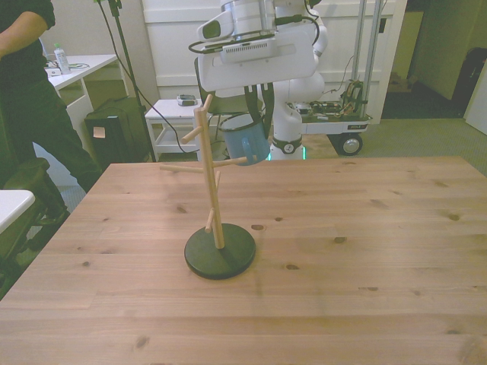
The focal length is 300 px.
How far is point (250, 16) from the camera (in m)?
0.454
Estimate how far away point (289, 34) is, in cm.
47.7
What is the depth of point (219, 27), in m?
0.477
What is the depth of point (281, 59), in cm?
49.4
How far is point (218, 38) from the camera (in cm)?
48.5
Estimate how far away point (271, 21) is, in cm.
47.0
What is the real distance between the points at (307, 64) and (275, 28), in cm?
7.7
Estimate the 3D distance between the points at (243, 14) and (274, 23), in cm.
5.4
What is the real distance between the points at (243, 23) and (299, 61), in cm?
10.7
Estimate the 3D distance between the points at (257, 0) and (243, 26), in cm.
4.0
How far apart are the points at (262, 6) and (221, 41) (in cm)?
8.6
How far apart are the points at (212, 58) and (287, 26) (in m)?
0.133
